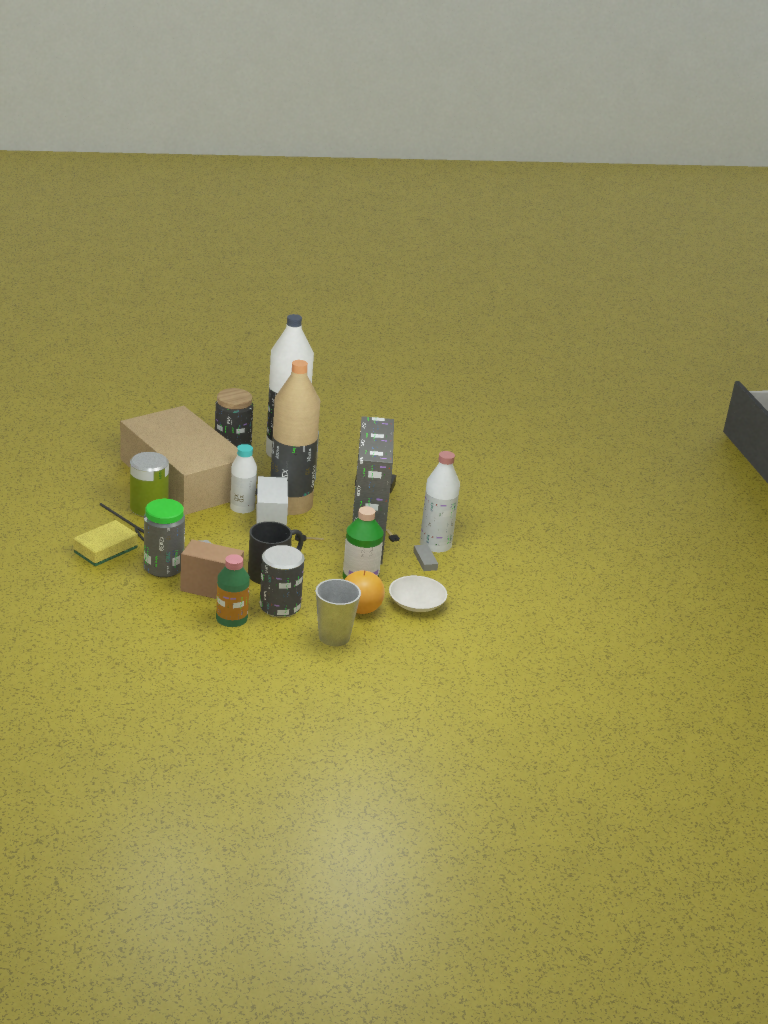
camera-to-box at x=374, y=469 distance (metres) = 2.60
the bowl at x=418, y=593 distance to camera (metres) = 2.63
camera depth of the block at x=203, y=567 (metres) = 2.54
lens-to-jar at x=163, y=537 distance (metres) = 2.56
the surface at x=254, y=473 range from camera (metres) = 2.79
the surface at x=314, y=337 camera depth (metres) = 3.57
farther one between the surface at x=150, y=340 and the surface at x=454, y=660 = surface at x=150, y=340
